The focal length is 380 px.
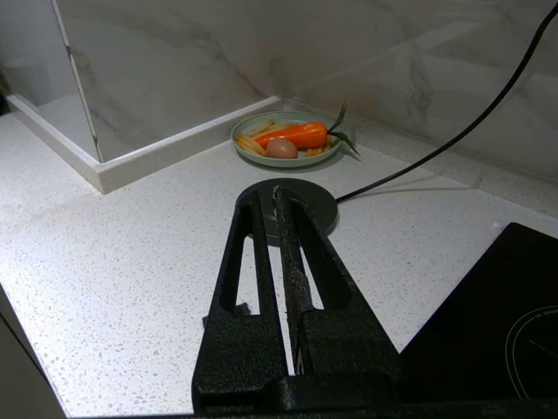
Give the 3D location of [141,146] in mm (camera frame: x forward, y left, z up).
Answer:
(605, 229, 104)

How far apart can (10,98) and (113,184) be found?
479mm

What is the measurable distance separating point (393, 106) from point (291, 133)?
17.9cm

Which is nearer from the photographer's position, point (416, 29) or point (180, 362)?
point (180, 362)

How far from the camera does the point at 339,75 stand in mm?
687

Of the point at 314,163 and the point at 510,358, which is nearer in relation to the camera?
the point at 510,358

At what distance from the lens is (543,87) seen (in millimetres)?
509

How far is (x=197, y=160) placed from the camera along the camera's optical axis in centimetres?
65.4

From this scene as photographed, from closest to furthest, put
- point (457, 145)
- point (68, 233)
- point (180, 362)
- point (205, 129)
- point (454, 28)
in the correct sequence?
1. point (180, 362)
2. point (68, 233)
3. point (454, 28)
4. point (457, 145)
5. point (205, 129)

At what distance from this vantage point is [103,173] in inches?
21.95

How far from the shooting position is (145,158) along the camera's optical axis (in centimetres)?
60.5

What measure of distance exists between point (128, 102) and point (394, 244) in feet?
1.418

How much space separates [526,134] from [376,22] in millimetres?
268

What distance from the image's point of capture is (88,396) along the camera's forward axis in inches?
12.49

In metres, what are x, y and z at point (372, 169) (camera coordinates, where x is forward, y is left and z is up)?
(0.630, -0.151, 0.065)

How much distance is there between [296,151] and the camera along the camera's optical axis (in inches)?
24.87

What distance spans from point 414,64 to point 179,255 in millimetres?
464

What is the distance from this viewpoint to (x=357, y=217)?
0.529 meters

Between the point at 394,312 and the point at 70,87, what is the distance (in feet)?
1.694

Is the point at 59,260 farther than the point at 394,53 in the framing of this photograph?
No

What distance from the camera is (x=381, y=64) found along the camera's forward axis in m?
0.629

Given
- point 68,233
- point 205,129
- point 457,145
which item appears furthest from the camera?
point 205,129

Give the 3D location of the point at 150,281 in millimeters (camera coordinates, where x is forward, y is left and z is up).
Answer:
(428, 151, -84)
